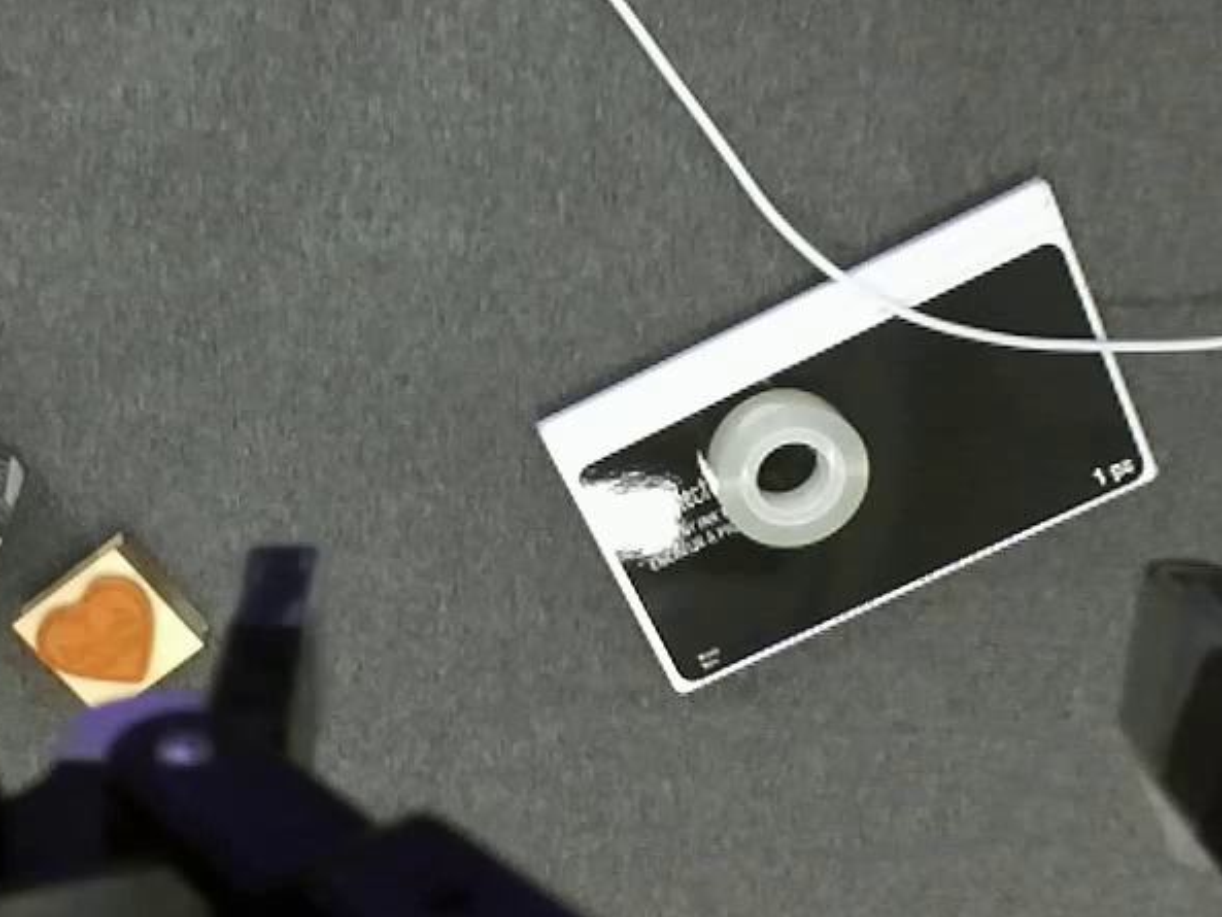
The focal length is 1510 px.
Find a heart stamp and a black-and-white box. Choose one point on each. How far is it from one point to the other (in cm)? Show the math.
Heart stamp: pixel (110, 635), depth ≈ 55.6 cm
Black-and-white box: pixel (959, 462), depth ≈ 54.9 cm
Offset in the image plane ≈ 31.7 cm
Depth offset = 55.6 − 54.9 = 0.7 cm
Total distance = √(offset in the image plane² + depth offset²) = √(31.7² + 0.7²) = 31.7 cm
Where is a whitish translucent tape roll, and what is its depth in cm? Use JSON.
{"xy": [835, 474], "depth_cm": 53.7}
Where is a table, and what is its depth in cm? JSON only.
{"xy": [301, 157], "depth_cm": 52.4}
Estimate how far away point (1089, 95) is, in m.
0.52
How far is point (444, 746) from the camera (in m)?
0.60
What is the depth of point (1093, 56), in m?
0.52
